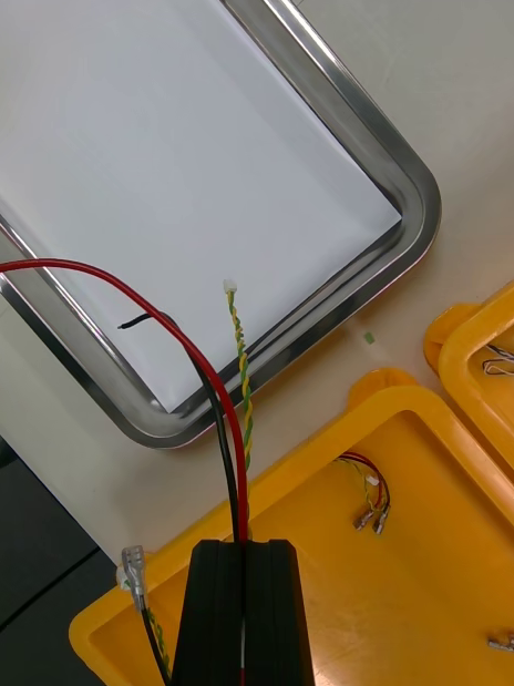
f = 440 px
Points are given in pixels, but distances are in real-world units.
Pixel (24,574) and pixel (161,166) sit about 79 cm from each other.
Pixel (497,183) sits 27 cm from the camera.
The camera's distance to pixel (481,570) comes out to 32 cm.
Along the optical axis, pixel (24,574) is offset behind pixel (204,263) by 46 cm.
